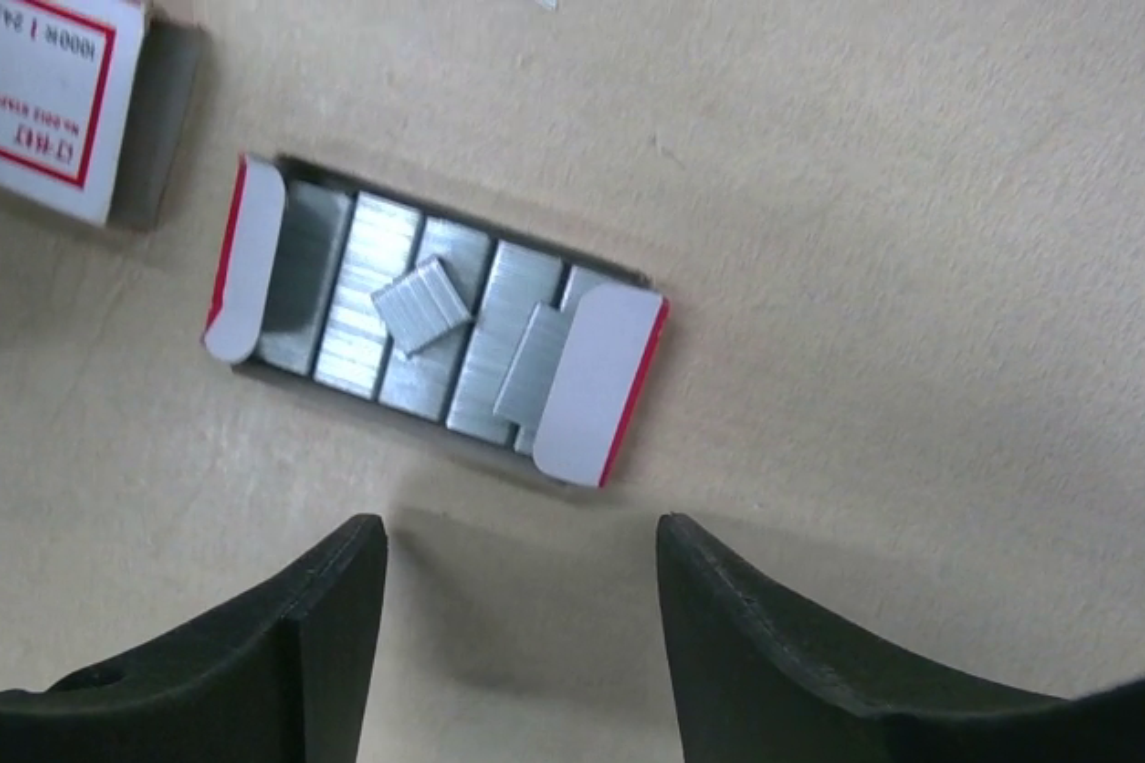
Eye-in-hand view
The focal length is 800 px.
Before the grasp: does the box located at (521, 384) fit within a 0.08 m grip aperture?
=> Yes
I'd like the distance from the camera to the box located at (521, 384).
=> 0.138 m
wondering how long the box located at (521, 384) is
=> 0.075 m
